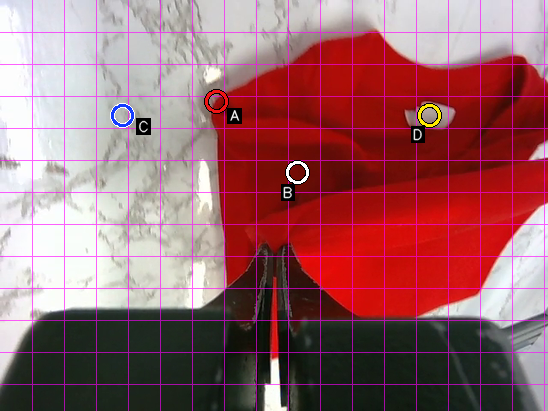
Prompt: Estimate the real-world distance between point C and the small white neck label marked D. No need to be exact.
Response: 18 cm

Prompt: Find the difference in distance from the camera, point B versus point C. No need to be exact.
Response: 4 cm

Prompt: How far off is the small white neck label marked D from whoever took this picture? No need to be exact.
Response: 21 cm

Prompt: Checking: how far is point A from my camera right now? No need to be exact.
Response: 16 cm

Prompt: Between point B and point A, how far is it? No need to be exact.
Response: 6 cm

